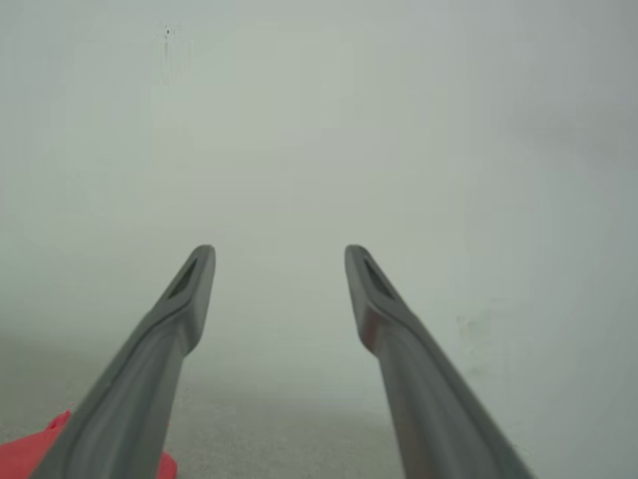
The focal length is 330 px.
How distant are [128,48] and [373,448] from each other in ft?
2.432

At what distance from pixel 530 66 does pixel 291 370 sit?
688 mm

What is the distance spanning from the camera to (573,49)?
1.878 feet

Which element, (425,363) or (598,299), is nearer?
(425,363)

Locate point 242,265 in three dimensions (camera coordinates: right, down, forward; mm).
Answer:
(-146, 50, 604)

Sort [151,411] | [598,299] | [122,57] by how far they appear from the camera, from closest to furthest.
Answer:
[151,411] < [122,57] < [598,299]

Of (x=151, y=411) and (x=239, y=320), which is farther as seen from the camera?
(x=239, y=320)

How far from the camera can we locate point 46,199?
0.571 m

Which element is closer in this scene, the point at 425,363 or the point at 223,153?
the point at 425,363

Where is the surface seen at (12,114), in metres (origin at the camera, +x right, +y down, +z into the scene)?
(-0.598, -0.246, 0.545)

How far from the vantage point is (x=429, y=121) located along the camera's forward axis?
1.910 feet

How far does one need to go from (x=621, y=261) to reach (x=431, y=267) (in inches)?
13.45

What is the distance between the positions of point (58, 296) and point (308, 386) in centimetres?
54.5

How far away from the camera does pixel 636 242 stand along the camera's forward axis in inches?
24.63

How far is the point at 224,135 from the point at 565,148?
0.594 metres

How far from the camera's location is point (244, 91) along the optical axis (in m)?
0.561

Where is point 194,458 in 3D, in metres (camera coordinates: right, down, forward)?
(-0.123, 0.218, 0.306)

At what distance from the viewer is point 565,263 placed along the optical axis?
625mm

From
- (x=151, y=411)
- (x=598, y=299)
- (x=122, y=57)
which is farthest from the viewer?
(x=598, y=299)

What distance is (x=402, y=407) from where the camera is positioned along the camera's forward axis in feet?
0.228

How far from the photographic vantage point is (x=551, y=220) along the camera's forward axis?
0.613m

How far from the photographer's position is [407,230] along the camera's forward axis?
60.6 cm

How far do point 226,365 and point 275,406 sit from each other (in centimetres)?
24.5
